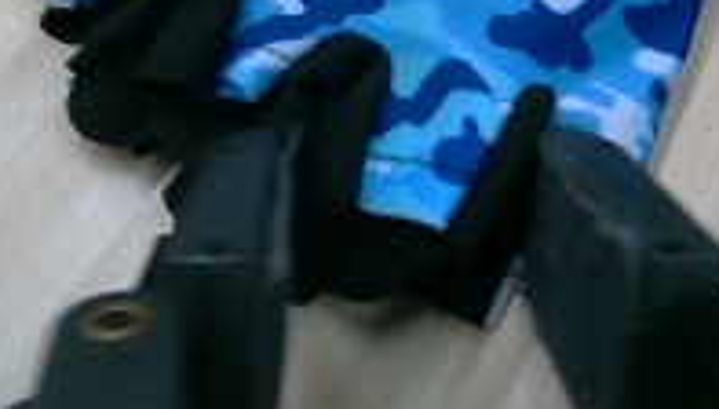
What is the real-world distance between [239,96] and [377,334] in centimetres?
3.7

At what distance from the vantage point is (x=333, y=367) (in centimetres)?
10.9

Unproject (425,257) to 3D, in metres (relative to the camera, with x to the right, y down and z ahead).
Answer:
(0.007, 0.006, 0.091)

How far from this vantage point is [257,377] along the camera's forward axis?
0.233 ft

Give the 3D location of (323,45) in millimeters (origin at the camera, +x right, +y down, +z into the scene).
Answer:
(-5, -21, 102)

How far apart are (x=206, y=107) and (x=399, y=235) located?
33 mm

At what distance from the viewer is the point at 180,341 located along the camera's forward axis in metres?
0.065

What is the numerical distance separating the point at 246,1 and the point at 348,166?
33mm

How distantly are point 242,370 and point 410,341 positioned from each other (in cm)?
4.4

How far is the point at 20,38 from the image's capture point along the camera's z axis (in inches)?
4.97

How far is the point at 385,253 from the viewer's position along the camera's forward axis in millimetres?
90

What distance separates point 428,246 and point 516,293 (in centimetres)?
2.7

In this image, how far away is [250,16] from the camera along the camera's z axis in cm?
10.6

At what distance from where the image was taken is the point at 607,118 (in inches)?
3.86

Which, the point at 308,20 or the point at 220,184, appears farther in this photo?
the point at 308,20

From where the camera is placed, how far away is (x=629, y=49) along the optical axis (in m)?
0.108

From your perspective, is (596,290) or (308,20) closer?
(596,290)

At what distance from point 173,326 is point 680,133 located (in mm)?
92

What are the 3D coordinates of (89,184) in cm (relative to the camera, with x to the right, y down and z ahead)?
(-4.0, -0.3, 11.7)

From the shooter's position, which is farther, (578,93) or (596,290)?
(578,93)

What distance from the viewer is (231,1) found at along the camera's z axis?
10.6cm
